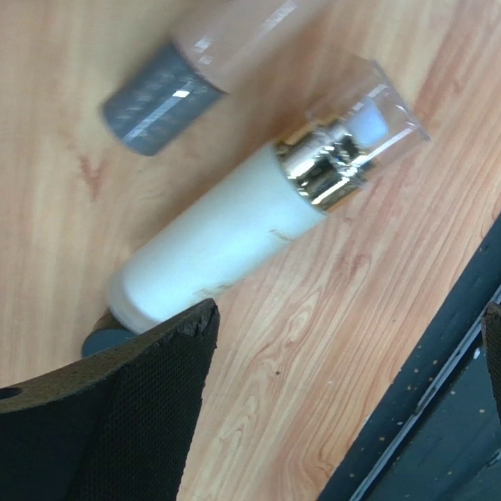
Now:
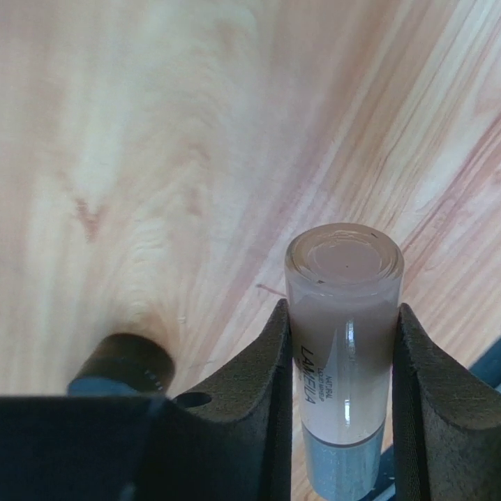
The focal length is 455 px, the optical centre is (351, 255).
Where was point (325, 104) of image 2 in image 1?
[303, 35]
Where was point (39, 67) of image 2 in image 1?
[40, 27]
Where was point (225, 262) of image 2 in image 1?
hidden
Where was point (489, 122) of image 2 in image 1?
[444, 36]
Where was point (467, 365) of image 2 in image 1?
[454, 278]
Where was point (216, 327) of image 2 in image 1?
hidden
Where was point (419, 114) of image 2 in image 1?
[384, 35]
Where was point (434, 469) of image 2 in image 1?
on the gripper
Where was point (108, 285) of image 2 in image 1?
[113, 243]
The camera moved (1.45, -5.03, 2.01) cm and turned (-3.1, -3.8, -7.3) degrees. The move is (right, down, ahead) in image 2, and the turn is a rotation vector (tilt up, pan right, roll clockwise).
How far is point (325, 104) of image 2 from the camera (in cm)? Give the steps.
Match in image 1: (303, 35)
Lens distortion: small
Corrected for the turn = (303, 35) rotated by (3.1, 3.8, 7.3) degrees = (363, 2)
Disparity in y = 2 - 104 = -102 px
Pixels from centre = 2 - 255 = -253 px
Depth = (focal length × move down - pixels from centre × move ahead) / disparity = (455 × (-5.03) - (-253) × 2.01) / (-102) = (-2288.65 - (-508.53)) / (-102) = -1780.12 / (-102) = 17.5 cm
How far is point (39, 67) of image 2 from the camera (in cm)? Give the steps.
Match in image 1: (40, 27)
Lens distortion: small
Corrected for the turn = (40, 27) rotated by (3.1, 3.8, 7.3) degrees = (106, -31)
Disparity in y = -31 - 67 = -98 px
Pixels from centre = -31 - 255 = -286 px
Depth = (focal length × move down - pixels from centre × move ahead) / disparity = (455 × (-5.03) - (-286) × 2.01) / (-98) = (-2288.65 - (-574.86)) / (-98) = -1713.79 / (-98) = 17.5 cm
